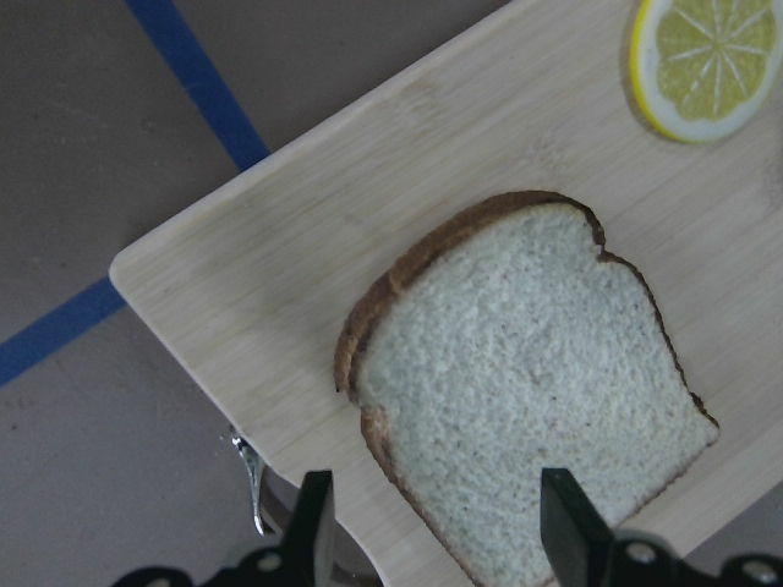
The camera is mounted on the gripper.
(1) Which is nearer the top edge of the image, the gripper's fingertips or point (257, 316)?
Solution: Point (257, 316) is closer to the top edge than the gripper's fingertips.
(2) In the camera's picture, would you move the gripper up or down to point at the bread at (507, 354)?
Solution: Up in the wrist-cam view.
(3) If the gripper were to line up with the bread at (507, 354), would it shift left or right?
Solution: Right, no doubt.
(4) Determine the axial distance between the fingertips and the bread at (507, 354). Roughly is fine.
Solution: 19 millimetres forward.
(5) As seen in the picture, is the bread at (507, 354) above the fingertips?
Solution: Yes.
